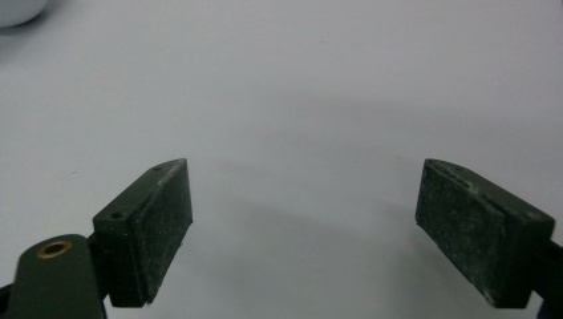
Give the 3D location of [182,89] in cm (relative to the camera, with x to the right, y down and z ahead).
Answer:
(-5.7, -4.0, 16.7)

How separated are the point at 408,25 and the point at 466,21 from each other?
31 millimetres

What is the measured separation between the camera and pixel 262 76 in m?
0.162

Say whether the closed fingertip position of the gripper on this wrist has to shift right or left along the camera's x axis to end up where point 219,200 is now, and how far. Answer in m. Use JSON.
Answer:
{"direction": "left", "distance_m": 0.036}

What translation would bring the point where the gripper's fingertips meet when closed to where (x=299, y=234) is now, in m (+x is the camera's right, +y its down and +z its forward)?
(-0.001, 0.024, 0.003)

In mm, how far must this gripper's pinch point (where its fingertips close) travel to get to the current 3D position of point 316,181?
16

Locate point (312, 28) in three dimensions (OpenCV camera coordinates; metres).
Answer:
(0.019, -0.080, 0.176)

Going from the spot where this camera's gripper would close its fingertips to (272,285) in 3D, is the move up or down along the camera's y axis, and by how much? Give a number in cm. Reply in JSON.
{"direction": "down", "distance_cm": 4.0}

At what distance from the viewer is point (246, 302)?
0.347ft

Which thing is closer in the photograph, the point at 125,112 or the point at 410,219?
the point at 410,219

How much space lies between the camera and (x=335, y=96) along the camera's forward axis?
148mm

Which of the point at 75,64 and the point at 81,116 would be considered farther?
the point at 75,64

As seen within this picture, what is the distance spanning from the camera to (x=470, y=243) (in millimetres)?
72

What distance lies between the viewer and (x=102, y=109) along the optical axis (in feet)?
0.555

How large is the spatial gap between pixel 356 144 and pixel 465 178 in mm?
58

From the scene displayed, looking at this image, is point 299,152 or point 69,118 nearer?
point 299,152

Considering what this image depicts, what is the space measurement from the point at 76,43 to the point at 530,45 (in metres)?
0.286

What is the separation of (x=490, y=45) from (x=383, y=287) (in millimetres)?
136

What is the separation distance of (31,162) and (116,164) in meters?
0.053

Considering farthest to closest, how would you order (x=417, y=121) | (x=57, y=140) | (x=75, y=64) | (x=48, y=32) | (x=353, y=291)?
(x=48, y=32), (x=75, y=64), (x=57, y=140), (x=417, y=121), (x=353, y=291)

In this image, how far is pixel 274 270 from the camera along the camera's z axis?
110 millimetres

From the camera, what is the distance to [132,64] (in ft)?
0.613

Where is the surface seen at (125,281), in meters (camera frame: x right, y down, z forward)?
(-0.036, 0.028, 0.066)

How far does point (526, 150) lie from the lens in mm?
119

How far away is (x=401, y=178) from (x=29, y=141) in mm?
201

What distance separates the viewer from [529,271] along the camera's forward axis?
6.3 cm

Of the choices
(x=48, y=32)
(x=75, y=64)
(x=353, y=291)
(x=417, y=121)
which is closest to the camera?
(x=353, y=291)
